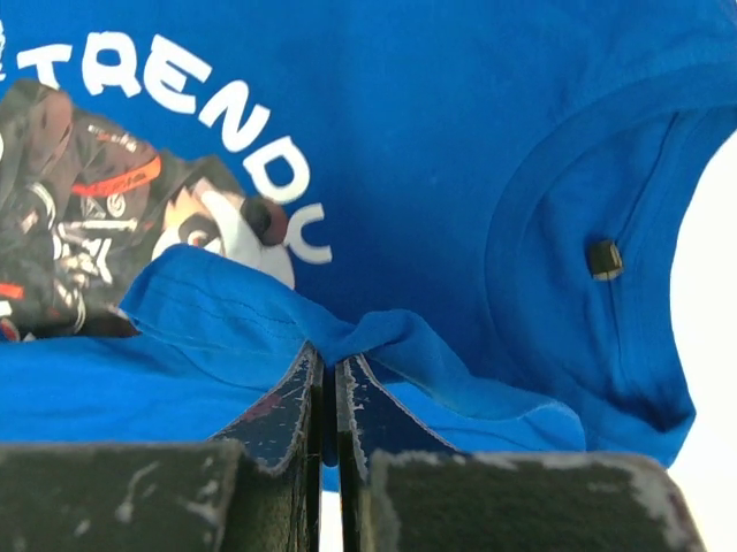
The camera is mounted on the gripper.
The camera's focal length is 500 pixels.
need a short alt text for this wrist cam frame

Gripper holding a printed blue T-shirt

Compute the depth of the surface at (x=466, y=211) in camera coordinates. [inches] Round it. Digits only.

9

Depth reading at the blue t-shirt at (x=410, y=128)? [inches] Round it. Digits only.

9

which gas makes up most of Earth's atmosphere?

Nitrogen

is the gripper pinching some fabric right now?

Yes, a fold of fabric is caught between its jaws.

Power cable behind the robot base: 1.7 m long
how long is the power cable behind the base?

1.7 m

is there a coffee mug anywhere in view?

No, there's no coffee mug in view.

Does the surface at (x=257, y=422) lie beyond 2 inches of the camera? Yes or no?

Yes

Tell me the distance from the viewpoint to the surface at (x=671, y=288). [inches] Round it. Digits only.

9

